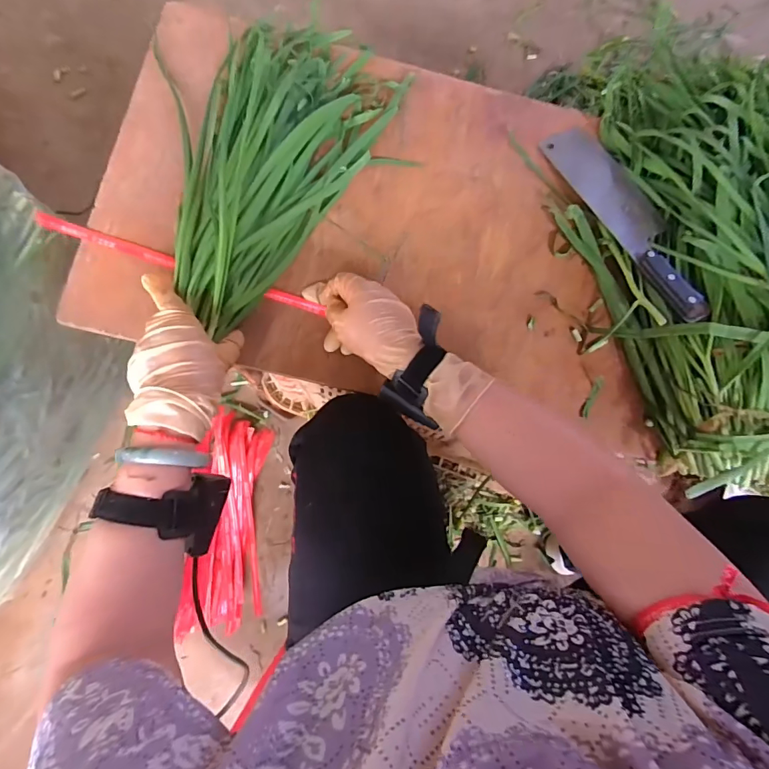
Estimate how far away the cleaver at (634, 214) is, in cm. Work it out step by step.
Edges: (558, 133), (709, 314)
Actual size ~ 27.0 cm
Apparent size = sqrt((709 - 558)**2 + (314 - 133)**2) = 236 px
Focal length ~ 440 px
Depth = focal length * actual size / apparent size = 440 * 27.0 / 236 = 50.3 cm
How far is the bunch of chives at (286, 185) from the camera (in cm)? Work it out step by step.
Edges: (247, 27), (247, 315)
Actual size ~ 31.0 cm
Apparent size = 315 - 27 = 288 px
Depth = focal length * actual size / apparent size = 440 * 31.0 / 288 = 47.4 cm
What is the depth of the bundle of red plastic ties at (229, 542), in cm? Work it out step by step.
Edges: (222, 407), (189, 633)
Actual size ~ 40.9 cm
Apparent size = sqrt((222 - 189)**2 + (633 - 407)**2) = 228 px
Depth = focal length * actual size / apparent size = 440 * 40.9 / 228 = 78.9 cm
